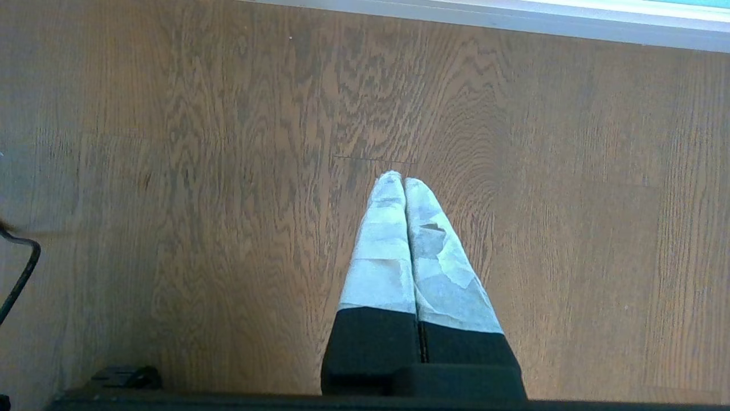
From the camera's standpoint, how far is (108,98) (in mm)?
568

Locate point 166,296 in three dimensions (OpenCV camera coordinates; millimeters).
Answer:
(-324, 144, 585)

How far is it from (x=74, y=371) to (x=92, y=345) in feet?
0.166

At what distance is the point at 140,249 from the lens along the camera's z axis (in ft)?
1.905

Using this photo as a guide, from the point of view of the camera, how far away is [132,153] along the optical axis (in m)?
0.573

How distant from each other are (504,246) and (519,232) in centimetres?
3.3

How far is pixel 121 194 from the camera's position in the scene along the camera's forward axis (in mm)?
576

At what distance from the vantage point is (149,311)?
585 millimetres

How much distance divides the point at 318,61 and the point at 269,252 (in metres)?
0.312

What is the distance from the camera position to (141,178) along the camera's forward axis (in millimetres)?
576

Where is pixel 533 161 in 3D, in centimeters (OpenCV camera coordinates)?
(27.3, -7.6, 59.7)

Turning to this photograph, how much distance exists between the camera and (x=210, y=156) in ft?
1.894

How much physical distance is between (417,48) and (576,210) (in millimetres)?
374

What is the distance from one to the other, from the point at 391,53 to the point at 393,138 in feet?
0.436

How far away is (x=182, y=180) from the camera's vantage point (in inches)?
22.74

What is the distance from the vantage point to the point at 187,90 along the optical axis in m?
0.571

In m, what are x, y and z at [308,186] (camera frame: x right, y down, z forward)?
(-0.093, -0.034, 0.584)

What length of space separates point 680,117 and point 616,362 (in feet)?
1.402
